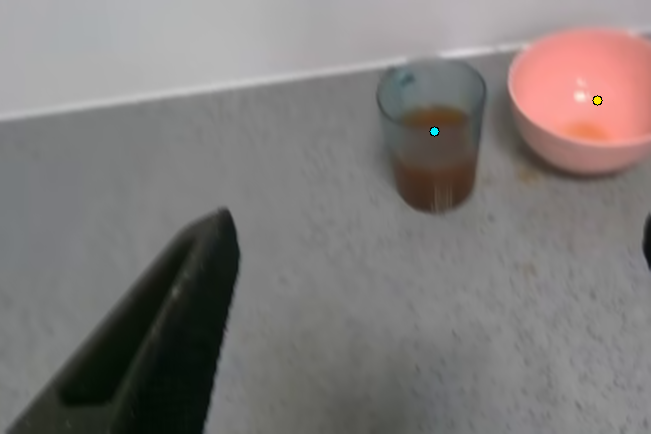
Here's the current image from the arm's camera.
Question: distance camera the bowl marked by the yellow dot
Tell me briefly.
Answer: Its depth is about 20.5 in.

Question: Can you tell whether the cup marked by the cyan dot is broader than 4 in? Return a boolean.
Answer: false

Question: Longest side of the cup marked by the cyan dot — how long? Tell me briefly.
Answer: Roughly 5.0 in.

